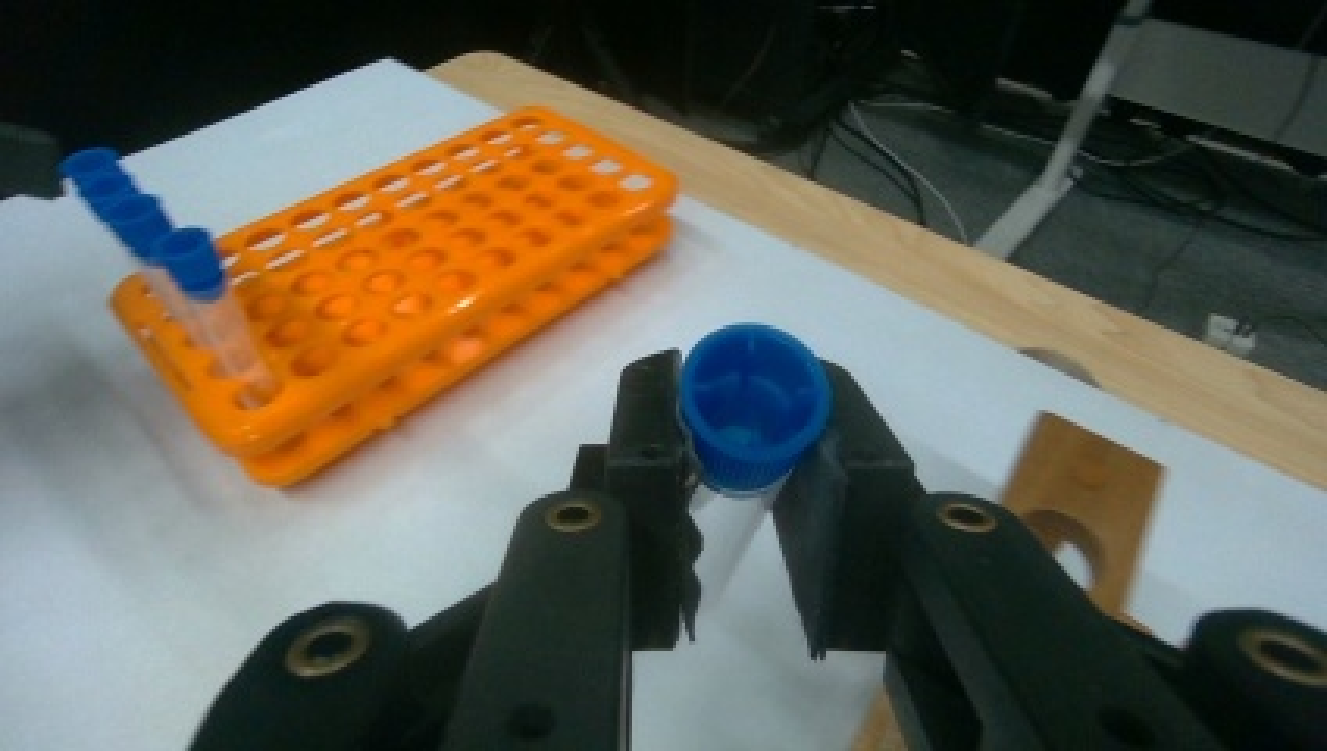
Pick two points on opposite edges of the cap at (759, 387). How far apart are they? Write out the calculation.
Actual span ≈ 2.1 cm
Edge pixels: (698, 468), (796, 339)
Span in pixels = √((796 − 698)² + (468 − 339)²) = 162 px
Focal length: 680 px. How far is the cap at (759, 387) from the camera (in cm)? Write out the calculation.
Depth = focal length × actual span / span in pixels = 680 × 2.1 / 162 = 8.8 cm
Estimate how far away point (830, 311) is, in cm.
35.9
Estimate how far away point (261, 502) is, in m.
0.277
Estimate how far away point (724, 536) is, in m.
0.095
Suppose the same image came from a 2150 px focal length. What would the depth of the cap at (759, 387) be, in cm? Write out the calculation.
Depth = focal length × actual span / span in pixels = 2150 × 2.1 / 162 = 27.9 cm
